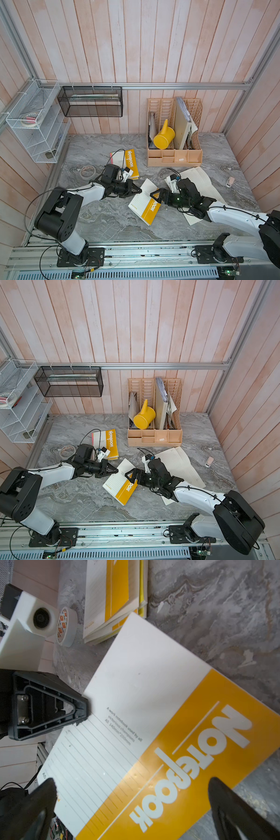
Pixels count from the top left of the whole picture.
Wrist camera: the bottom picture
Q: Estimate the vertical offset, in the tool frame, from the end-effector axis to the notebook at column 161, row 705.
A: 1.1 inches up.
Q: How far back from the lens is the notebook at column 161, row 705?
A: 4.9 inches.
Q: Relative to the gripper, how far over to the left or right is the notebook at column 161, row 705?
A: 0.8 inches right.
